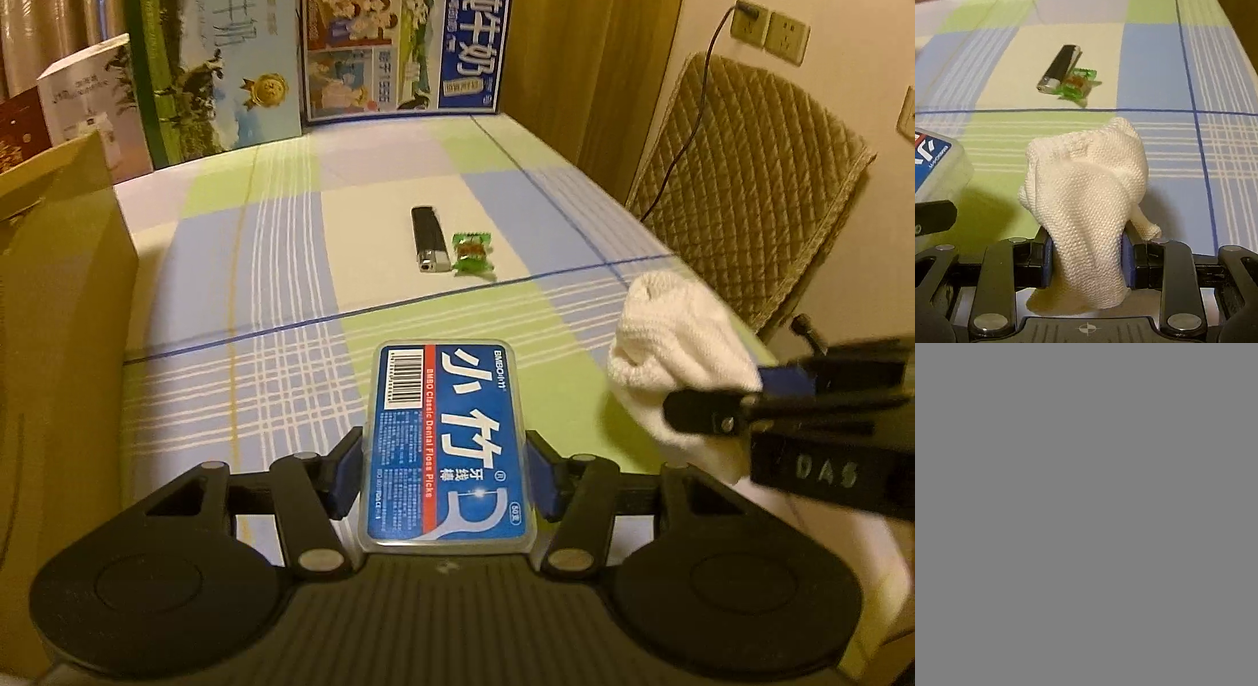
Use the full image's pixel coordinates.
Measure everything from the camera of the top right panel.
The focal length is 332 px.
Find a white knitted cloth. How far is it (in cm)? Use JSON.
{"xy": [1088, 191], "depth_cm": 13.0}
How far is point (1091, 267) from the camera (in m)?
0.118
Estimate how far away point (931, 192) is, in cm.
17.9
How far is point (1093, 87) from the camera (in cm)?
34.2
